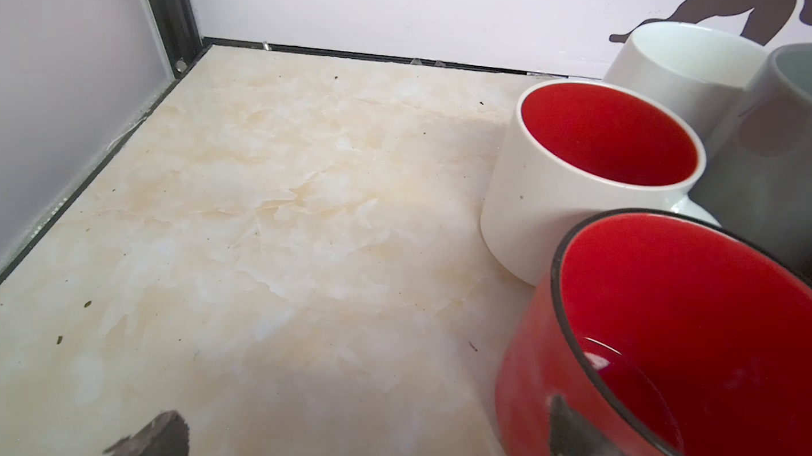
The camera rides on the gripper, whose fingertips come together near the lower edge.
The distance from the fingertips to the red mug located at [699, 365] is 6 inches.
